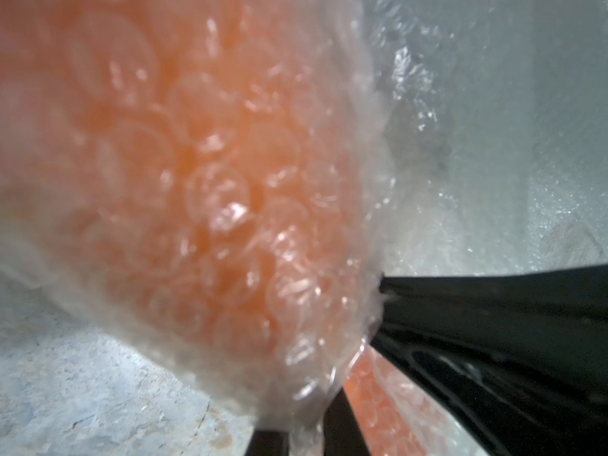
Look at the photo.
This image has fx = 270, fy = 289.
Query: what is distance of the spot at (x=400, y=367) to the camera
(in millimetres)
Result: 90 mm
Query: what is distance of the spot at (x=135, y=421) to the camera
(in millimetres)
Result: 129 mm
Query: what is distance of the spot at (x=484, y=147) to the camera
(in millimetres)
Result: 187 mm
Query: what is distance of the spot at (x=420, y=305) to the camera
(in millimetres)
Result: 79 mm
